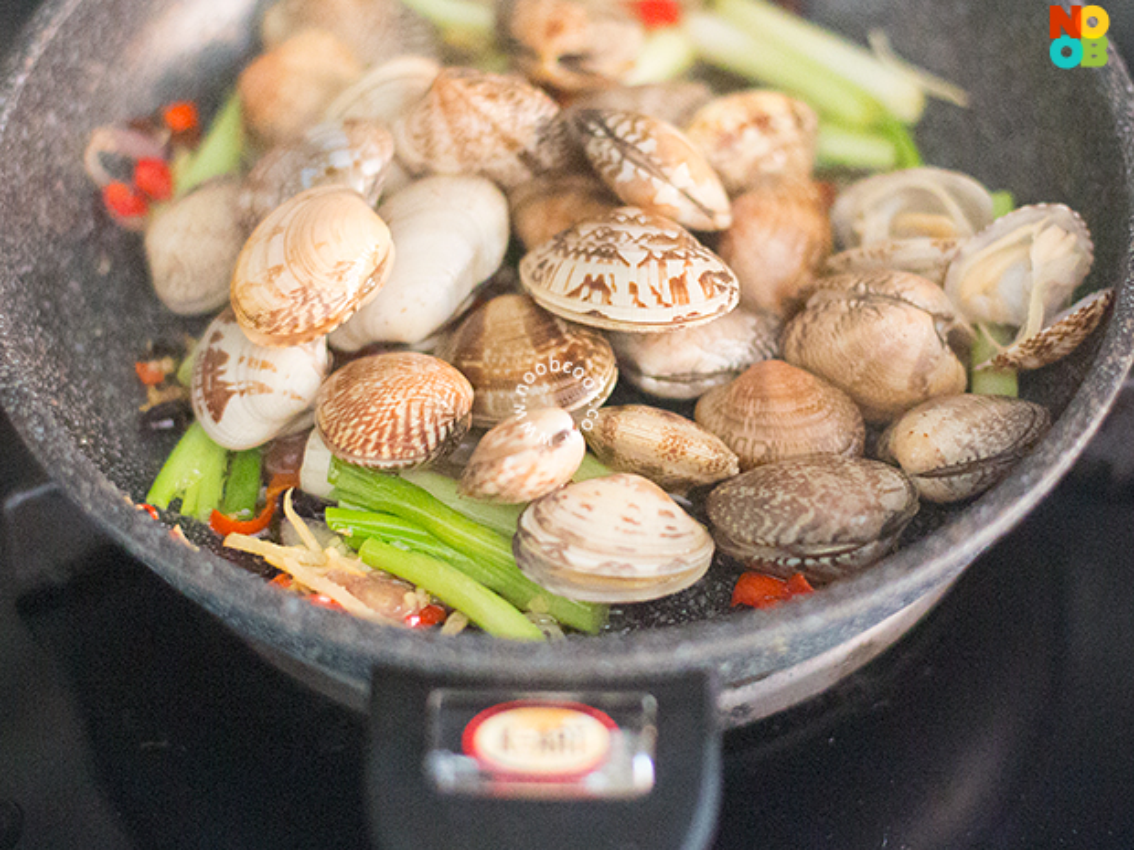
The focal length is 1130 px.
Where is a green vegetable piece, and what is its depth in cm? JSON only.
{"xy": [452, 589], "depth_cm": 21.6}
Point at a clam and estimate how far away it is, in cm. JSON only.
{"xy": [630, 275], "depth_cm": 22.0}
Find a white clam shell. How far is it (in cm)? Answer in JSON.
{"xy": [611, 541], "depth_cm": 19.9}
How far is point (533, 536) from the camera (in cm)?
20.2
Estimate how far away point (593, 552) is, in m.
0.198
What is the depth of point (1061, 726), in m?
0.234
